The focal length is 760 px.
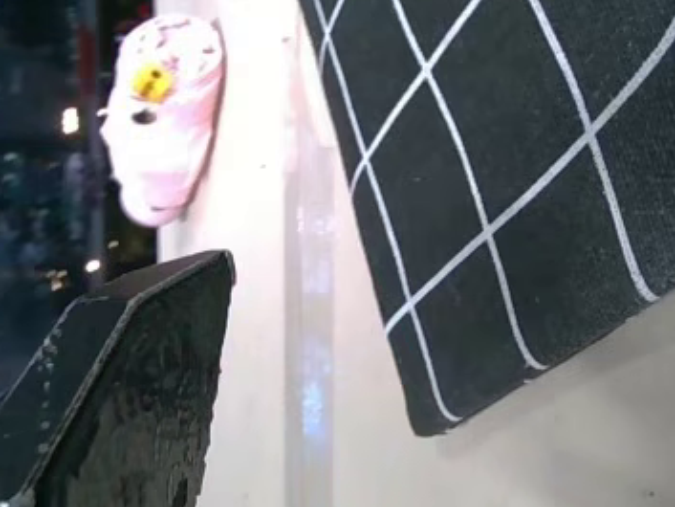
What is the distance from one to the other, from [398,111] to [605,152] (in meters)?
0.082

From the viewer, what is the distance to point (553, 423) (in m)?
0.141

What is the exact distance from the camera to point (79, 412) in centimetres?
6.5

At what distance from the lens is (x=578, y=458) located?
0.135 meters

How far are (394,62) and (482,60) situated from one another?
4.5 centimetres

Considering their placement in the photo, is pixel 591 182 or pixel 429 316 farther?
pixel 429 316

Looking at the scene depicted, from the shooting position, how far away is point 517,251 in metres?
0.146

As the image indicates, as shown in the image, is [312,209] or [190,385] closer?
[190,385]

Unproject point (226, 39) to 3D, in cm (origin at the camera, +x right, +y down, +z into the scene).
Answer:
(-5.8, -11.3, 40.6)

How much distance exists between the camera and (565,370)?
0.136 metres

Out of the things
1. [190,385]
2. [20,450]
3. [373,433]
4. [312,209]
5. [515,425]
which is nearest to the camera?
[20,450]

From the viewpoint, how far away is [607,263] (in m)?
0.121

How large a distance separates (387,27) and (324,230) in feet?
0.295

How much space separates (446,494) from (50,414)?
0.139 m

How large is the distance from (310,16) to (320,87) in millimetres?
24

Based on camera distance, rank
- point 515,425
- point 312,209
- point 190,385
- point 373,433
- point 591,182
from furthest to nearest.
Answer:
point 312,209 → point 373,433 → point 515,425 → point 591,182 → point 190,385

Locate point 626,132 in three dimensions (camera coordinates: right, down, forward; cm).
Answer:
(4.5, -1.9, 11.3)

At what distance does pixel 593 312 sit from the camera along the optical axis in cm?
12.6

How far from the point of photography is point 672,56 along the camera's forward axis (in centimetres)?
10.3

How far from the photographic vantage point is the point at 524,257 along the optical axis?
0.470 feet

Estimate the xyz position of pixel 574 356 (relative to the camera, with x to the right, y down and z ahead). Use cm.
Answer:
(4.3, 1.9, 13.3)

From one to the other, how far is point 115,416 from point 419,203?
0.124m

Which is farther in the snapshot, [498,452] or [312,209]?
[312,209]
